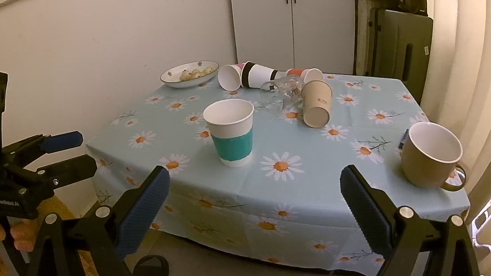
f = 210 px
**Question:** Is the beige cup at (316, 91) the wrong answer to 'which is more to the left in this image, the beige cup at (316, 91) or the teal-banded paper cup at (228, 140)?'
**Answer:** yes

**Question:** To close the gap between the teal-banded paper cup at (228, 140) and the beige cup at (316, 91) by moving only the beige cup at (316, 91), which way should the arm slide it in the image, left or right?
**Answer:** left

